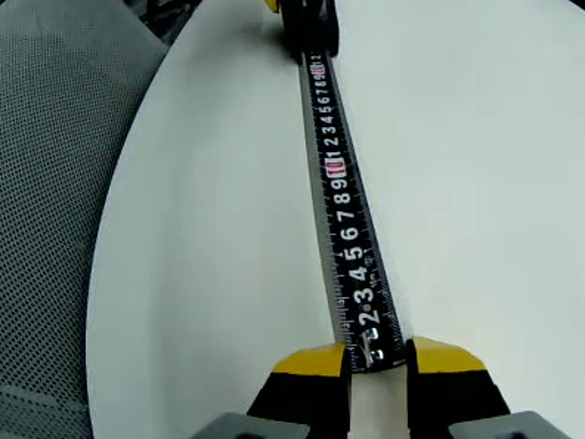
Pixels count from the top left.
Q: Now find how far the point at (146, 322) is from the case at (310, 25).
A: Roughly 0.233 m
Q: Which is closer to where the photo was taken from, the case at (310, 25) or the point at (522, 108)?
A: The point at (522, 108)
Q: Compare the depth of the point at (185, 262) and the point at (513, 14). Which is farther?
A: The point at (513, 14)
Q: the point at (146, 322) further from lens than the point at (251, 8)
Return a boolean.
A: False
